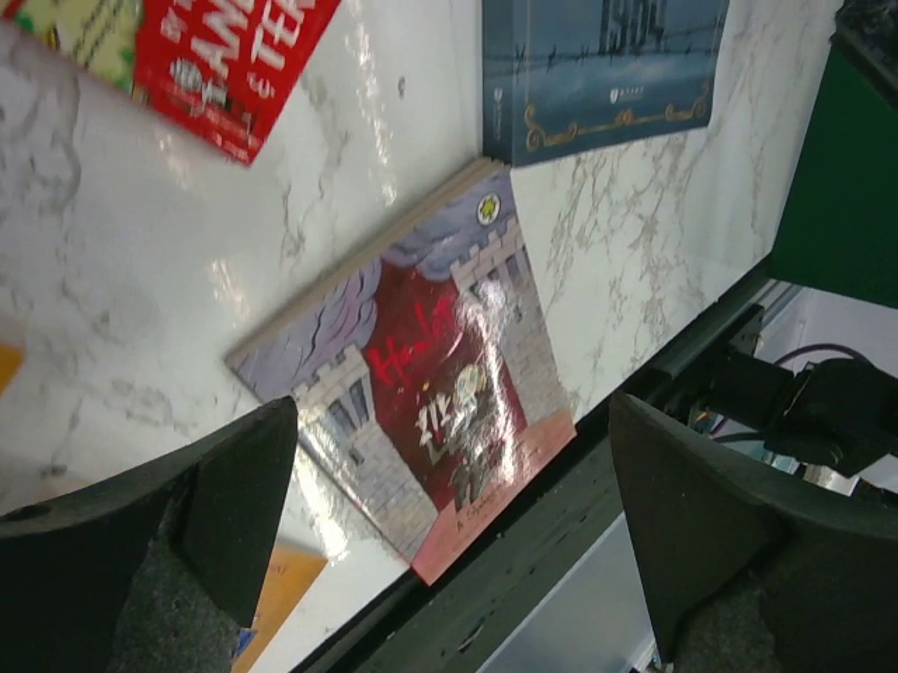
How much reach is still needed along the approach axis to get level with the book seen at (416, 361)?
About 6 centimeters
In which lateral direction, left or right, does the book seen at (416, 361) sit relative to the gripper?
Left
